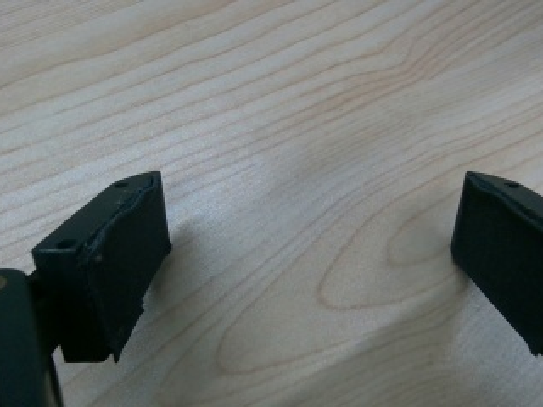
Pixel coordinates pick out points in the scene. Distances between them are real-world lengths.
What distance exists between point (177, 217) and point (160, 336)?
0.04 metres

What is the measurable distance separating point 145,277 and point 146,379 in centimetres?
3.6

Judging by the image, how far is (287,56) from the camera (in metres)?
0.15

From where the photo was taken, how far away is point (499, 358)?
10.5 cm

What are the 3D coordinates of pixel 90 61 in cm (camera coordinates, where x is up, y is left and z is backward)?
(5.5, 7.0, -14.5)

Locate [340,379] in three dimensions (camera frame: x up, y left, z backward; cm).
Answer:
(-5.0, -2.0, -10.4)

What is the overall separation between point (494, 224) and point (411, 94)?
0.07 m

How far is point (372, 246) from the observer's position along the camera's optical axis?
118 mm

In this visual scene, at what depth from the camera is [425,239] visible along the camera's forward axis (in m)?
0.12

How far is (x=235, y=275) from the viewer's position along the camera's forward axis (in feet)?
0.38

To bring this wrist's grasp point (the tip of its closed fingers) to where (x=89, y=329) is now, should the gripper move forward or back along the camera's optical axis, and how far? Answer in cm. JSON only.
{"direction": "back", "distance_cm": 3.8}

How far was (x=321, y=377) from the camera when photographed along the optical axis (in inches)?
4.09

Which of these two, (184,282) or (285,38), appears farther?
(285,38)

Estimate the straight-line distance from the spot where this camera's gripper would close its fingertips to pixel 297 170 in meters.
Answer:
0.02

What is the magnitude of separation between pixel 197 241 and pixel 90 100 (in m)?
0.07

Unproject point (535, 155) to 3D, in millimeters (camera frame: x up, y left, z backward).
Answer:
(18, -96, -129)

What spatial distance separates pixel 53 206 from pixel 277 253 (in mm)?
75

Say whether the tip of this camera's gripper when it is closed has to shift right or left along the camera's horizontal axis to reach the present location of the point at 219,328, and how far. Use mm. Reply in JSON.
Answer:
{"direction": "left", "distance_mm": 24}

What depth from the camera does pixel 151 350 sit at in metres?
0.11

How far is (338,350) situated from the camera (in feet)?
0.35

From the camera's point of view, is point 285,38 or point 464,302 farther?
point 285,38

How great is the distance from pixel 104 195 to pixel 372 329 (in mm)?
82

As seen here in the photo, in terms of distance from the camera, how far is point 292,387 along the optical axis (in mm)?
103

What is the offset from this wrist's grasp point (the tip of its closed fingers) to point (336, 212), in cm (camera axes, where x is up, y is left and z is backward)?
(-0.8, -1.3, -1.5)
